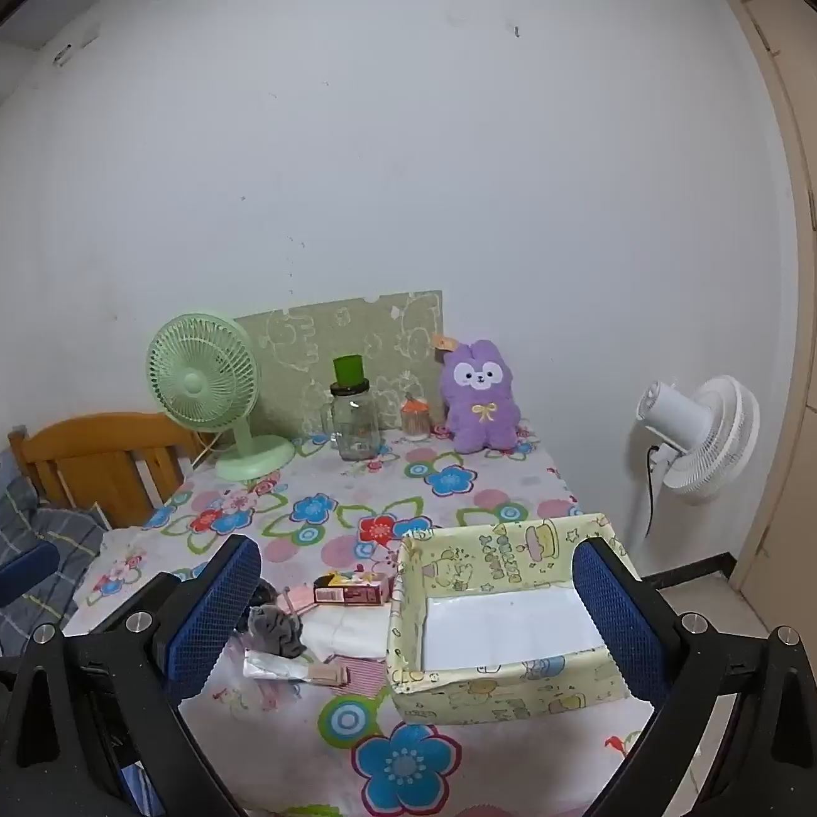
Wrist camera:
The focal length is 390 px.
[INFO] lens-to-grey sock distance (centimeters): 30.7
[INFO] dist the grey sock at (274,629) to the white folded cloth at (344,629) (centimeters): 6.5
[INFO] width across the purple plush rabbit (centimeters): 12.5
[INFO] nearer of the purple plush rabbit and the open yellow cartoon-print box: open yellow cartoon-print box
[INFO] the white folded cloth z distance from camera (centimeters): 32.7
